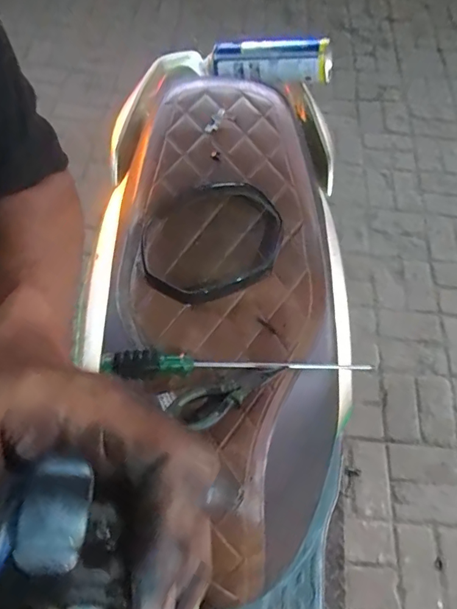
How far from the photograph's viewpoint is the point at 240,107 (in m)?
0.71

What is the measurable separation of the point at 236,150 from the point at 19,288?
0.51 meters

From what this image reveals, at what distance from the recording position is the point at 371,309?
5.014 feet

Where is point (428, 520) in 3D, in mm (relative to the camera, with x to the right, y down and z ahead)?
(527, 572, 1231)

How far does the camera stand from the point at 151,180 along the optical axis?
0.65 m

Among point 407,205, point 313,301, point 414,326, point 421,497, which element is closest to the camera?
point 313,301

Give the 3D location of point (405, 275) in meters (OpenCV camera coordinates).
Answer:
(0.624, -0.102, 1.645)

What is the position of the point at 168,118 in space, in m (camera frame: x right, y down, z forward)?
(-0.089, -0.277, 0.694)

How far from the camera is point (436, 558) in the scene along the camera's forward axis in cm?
116.6

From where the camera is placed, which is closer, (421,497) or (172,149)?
(172,149)

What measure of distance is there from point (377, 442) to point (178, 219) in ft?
3.33

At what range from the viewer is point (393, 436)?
1.37 meters

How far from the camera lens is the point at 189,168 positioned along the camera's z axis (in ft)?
2.17

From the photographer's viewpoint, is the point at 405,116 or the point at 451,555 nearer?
the point at 451,555

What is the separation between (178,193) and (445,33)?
213.5 cm

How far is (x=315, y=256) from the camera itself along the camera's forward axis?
2.132 ft

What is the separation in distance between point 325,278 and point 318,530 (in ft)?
1.67

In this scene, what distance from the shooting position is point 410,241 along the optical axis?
1.69 meters

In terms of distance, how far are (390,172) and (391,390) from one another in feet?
2.93

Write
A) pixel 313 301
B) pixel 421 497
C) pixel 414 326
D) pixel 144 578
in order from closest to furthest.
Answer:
pixel 144 578
pixel 313 301
pixel 421 497
pixel 414 326

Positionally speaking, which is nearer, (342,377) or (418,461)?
(342,377)

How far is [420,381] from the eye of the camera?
1.45 m

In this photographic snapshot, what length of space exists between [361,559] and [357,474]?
0.21m
